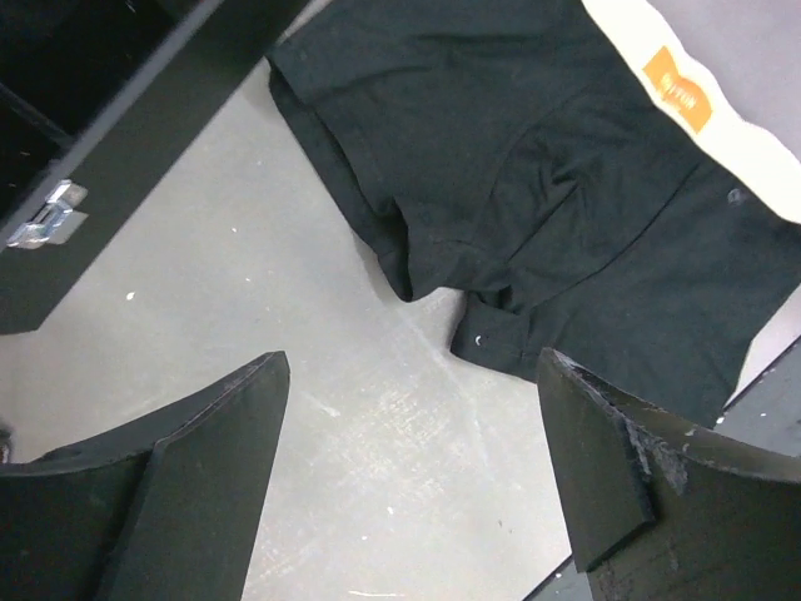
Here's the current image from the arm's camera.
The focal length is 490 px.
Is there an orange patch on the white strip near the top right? Yes, there is.
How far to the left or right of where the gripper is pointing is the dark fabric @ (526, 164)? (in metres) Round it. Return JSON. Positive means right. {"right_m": 0.07}
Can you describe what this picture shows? Two dark gripper fingers reach over a speckled grey floor toward a crumpled piece of black cloth, with a dark box-like object with metal hardware at the upper left and a white strip with an orange patch at the upper right.
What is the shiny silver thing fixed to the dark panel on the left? A metal latch or hinge
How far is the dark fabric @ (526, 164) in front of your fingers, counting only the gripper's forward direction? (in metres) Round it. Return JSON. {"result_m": 0.17}
